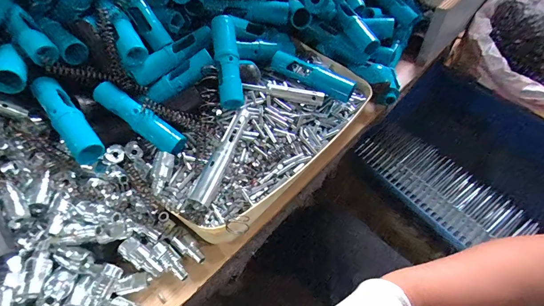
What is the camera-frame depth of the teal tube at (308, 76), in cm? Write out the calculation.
Edges: (271, 59), (352, 94)
True size across the line of sight ~ 11.9 cm
Size in the image = sqrt((352 - 271)**2 + (94 - 59)**2) = 88 px
Focal length ~ 310 px
Depth = focal length * true size / size in the image = 310 * 11.9 / 88 = 41.9 cm
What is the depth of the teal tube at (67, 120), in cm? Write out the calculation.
Edges: (38, 77), (96, 161)
True size across the line of sight ~ 11.5 cm
Size in the image = sqrt((96 - 38)**2 + (161 - 77)**2) = 102 px
Depth = focal length * true size / size in the image = 310 * 11.5 / 102 = 35.0 cm
